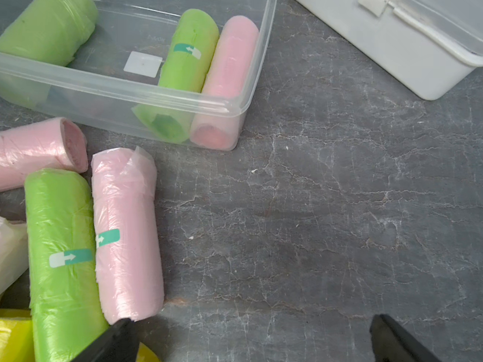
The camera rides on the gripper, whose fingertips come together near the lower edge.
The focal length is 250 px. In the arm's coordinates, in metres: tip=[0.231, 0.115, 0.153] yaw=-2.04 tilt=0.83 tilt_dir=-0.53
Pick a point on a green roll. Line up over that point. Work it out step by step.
Green roll: at (69, 322)
Going straight down, the gripper lands at: (243, 315)
Gap right in the picture ≈ -0.130 m
Gap up in the picture ≈ -0.003 m
Picture right, in the arm's axes = (cos(yaw), sin(yaw)) = (cos(-2.04), sin(-2.04)) = (-0.452, -0.892)
Picture up, in the arm's axes = (-sin(yaw), cos(yaw)) = (0.892, -0.452)
Move = gap right × picture right + gap up × picture up = -0.130 × (-0.452, -0.892) + (-0.003) × (0.892, -0.452) = (0.056, 0.117) m
Target = tip + move = (0.231, 0.115) + (0.056, 0.117) = (0.287, 0.232) m
Length of the move = √(0.056² + 0.117²) = 0.130 m
Lined up before moving (within 0.02 m)? 0.130 ≥ 0.02, so no
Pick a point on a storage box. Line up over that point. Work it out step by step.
Storage box: at (140, 32)
Going straight down, the gripper lands at: (243, 315)
Gap right in the picture ≈ -0.143 m
Gap up in the picture ≈ 0.323 m
Picture right, in the arm's axes = (cos(yaw), sin(yaw)) = (cos(-2.04), sin(-2.04)) = (-0.452, -0.892)
Picture up, in the arm's axes = (-sin(yaw), cos(yaw)) = (0.892, -0.452)
Move = gap right × picture right + gap up × picture up = -0.143 × (-0.452, -0.892) + 0.323 × (0.892, -0.452) = (0.353, -0.018) m
Target = tip + move = (0.231, 0.115) + (0.353, -0.018) = (0.584, 0.097) m
Length of the move = √(0.353² + (-0.018)²) = 0.353 m
Lined up before moving (within 0.02 m)? 0.353 ≥ 0.02, so no
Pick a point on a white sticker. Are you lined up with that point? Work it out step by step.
White sticker: at (143, 64)
Going straight down, the gripper lands at: (243, 315)
Gap right in the picture ≈ -0.130 m
Gap up in the picture ≈ 0.270 m
Picture right, in the arm's axes = (cos(yaw), sin(yaw)) = (cos(-2.04), sin(-2.04)) = (-0.452, -0.892)
Picture up, in the arm's axes = (-sin(yaw), cos(yaw)) = (0.892, -0.452)
Move = gap right × picture right + gap up × picture up = -0.130 × (-0.452, -0.892) + 0.270 × (0.892, -0.452) = (0.300, -0.006) m
Target = tip + move = (0.231, 0.115) + (0.300, -0.006) = (0.531, 0.109) m
Length of the move = √(0.300² + (-0.006)²) = 0.300 m
Lined up (within 0.02 m)? 0.300 ≥ 0.02, so no
